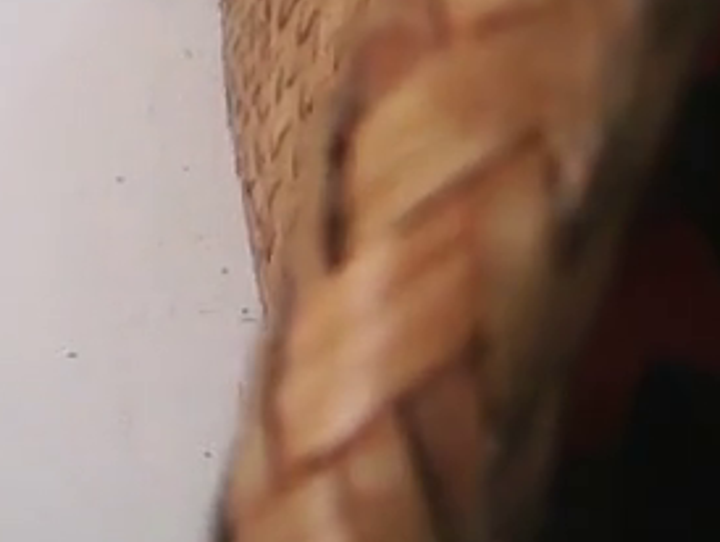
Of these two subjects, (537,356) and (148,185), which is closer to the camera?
(537,356)

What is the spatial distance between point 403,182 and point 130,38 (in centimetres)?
23.5

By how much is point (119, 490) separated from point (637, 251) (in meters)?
0.129

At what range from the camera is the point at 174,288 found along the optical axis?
0.297 meters

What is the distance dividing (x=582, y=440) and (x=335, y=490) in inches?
8.81

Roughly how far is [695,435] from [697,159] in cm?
22.0

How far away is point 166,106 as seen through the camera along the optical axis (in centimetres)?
28.5

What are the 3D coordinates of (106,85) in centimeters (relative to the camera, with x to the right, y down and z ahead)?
(-5.6, -4.1, 27.9)

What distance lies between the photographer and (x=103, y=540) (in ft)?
1.010

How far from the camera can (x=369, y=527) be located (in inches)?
2.18

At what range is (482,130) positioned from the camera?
0.173ft

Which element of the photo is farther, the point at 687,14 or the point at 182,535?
the point at 182,535

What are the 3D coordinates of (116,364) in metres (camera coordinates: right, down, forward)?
(-0.056, 0.021, 0.297)

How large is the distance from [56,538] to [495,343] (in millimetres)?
268

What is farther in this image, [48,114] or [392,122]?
[48,114]

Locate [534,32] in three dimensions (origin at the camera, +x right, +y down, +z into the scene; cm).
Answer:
(0.7, -0.9, 5.2)

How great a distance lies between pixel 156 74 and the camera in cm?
28.2

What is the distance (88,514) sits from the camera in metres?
0.305

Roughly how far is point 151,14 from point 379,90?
0.233 meters

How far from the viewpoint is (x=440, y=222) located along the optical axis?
5.3 cm

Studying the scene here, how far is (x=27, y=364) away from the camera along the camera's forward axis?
0.953ft
